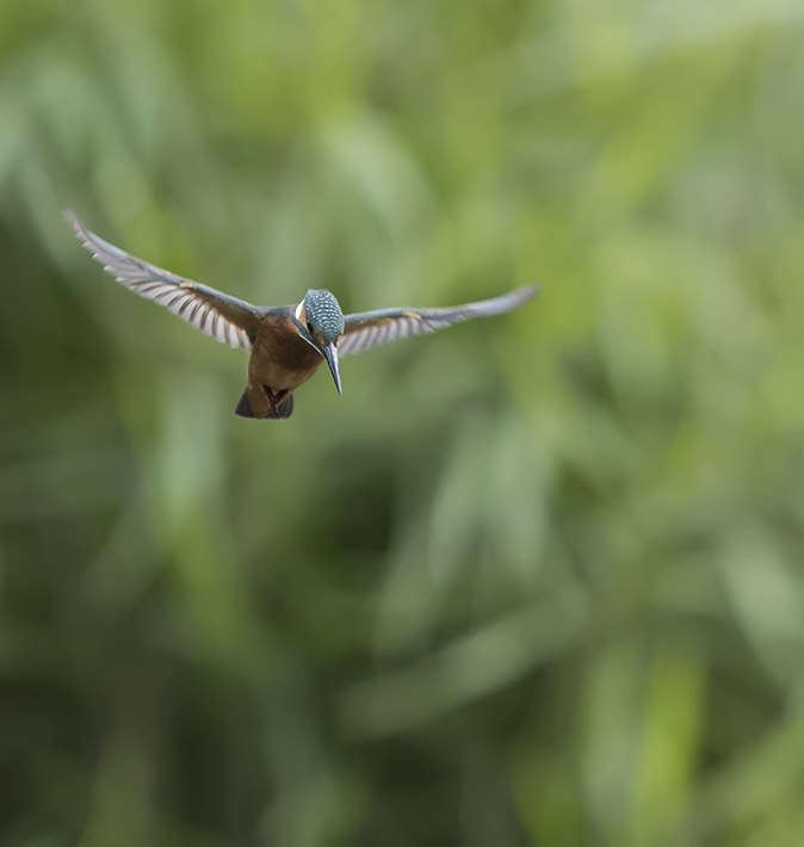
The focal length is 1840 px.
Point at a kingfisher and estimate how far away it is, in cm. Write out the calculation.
Pixel: (283, 325)
Edges: (82, 242), (523, 303)
Apparent size = sqrt((523 - 82)**2 + (303 - 242)**2) = 445 px
Real size ~ 23.5 cm
Distance = focal length * real size / apparent size = 1840 * 23.5 / 445 = 97.2 cm
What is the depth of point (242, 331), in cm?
104.4
